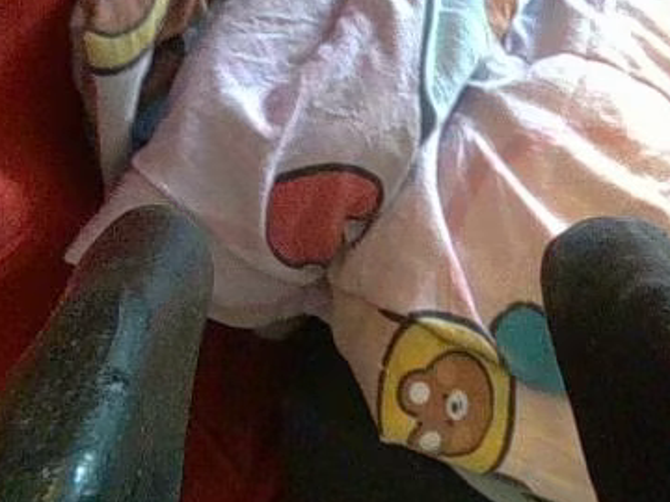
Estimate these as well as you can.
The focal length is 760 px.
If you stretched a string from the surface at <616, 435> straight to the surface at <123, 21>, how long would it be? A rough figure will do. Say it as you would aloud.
ten inches

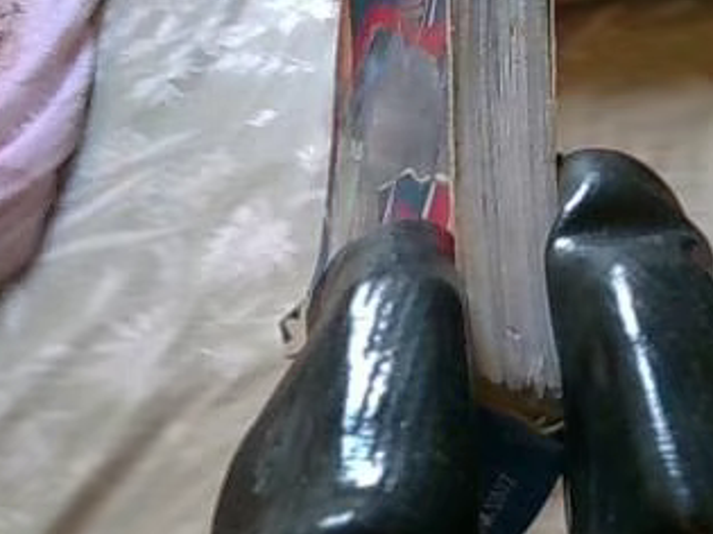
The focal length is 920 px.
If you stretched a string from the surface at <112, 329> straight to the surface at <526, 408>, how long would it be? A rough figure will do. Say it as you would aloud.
twenty-five inches

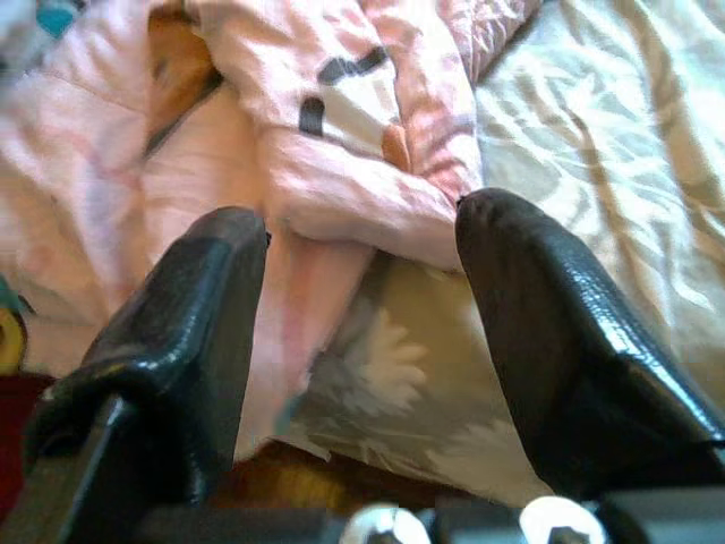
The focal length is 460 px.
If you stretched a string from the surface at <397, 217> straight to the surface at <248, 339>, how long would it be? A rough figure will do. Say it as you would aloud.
five inches

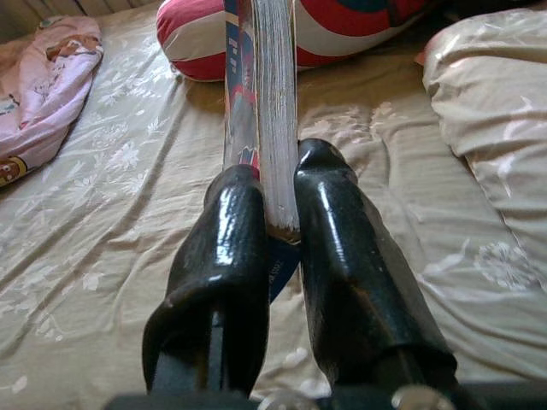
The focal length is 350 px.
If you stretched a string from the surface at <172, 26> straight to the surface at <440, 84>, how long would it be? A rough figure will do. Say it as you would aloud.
twenty-two inches

